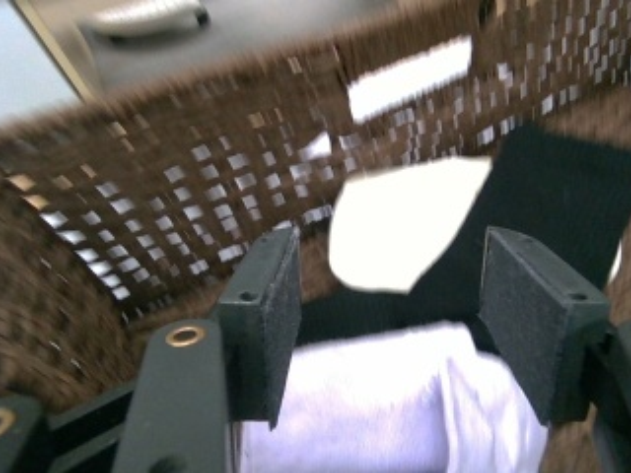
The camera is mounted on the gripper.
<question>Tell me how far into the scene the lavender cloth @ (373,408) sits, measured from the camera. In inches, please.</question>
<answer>5.2</answer>
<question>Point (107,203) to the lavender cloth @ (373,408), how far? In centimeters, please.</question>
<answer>13.7</answer>
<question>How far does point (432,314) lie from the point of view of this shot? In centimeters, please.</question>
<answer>19.1</answer>
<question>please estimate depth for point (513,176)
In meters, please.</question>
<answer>0.215</answer>
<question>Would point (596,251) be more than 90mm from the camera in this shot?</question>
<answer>Yes</answer>
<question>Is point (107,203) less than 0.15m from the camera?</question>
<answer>No</answer>
